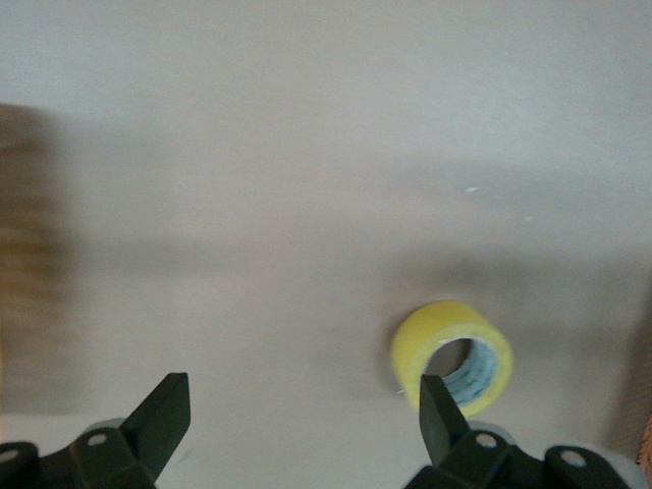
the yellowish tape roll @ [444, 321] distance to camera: 14.5 in
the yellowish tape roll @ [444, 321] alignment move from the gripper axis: 4.6 in right and 0.9 in down
